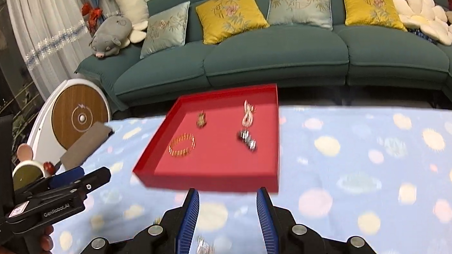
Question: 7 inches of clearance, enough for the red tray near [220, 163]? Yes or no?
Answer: no

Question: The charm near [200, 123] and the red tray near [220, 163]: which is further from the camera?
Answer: charm

